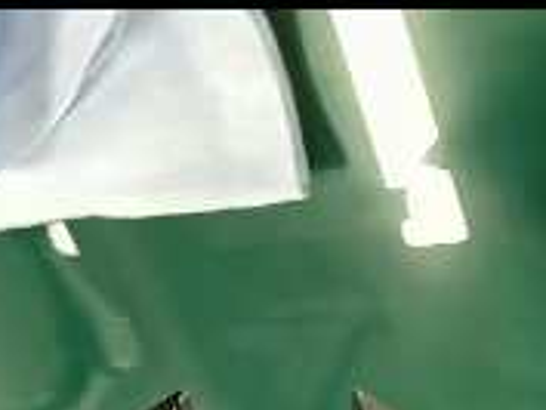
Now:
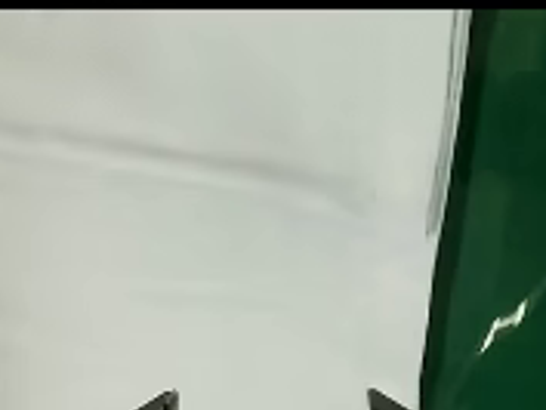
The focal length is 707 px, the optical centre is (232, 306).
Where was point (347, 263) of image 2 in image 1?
out of view
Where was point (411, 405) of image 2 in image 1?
[285, 100]
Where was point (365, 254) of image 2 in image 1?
out of view
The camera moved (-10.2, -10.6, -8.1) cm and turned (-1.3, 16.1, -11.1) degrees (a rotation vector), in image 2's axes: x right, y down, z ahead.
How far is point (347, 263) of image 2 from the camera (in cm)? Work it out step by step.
Match in image 1: out of view, so can't triangulate
Depth ≈ 26.6 cm
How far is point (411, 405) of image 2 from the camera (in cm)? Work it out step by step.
Match in image 1: (285, 100)
Lens distortion: small
Without the rotation = (285, 100) rotated by (1.3, -16.1, 11.1) degrees = (127, 75)
Disparity in y = 75 - 405 = -330 px
Pixels from centre = 75 - 306 = -231 px
Depth = (focal length × move down - pixels from centre × move ahead) / disparity = (707 × (-10.6) - (-231) × (-8.1)) / (-330) = (-7494.2 - 1871.1) / (-330) = -9365.3 / (-330) = 28.4 cm
